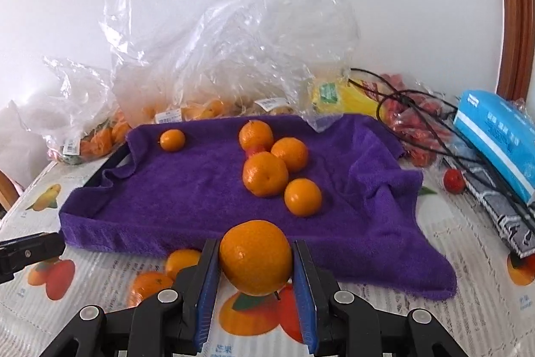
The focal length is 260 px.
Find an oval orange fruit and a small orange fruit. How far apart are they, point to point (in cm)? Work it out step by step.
Oval orange fruit: at (256, 260), depth ≈ 10.0 cm
Small orange fruit: at (263, 175), depth ≈ 24.2 cm
Offset in the image plane ≈ 3.7 cm
Depth offset = 24.2 − 10.0 = 14.2 cm
Straight-line distance = √(offset in the image plane² + depth offset²) = √(3.7² + 14.2²) = 14.7 cm
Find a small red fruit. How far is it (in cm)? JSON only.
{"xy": [453, 181], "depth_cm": 22.1}
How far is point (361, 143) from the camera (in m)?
0.266
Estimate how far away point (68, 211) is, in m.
0.238
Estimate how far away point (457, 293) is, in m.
0.144
